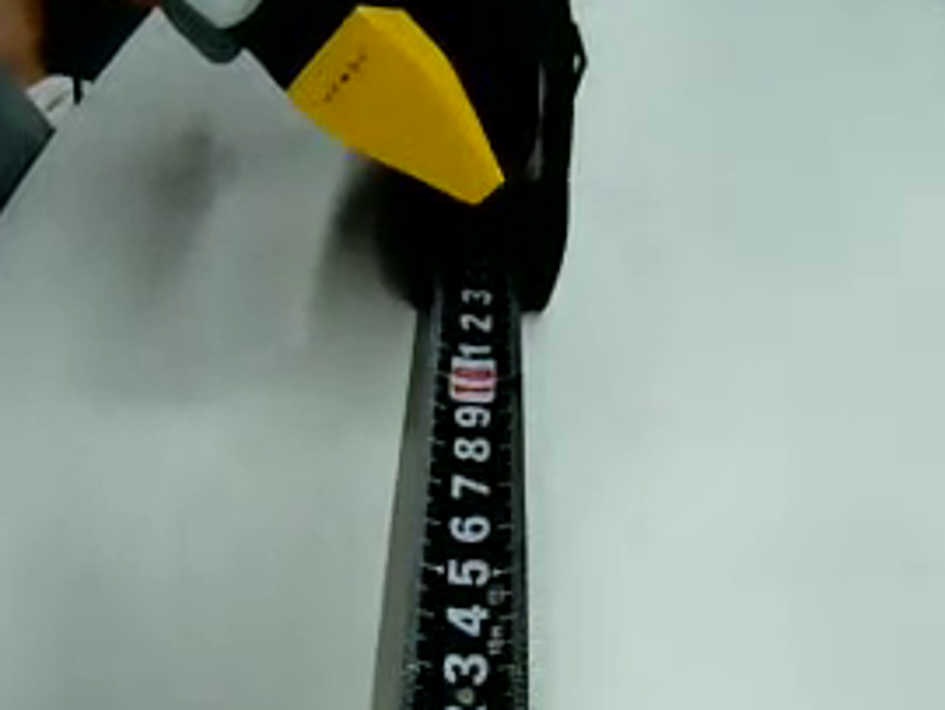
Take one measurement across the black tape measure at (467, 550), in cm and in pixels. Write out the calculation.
Physical span ≈ 1.9 cm
Edges: (418, 550), (523, 550)
Span in the image = 523 - 418 = 105 px
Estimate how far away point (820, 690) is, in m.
0.145
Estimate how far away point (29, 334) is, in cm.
20.5
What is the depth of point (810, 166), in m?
0.252
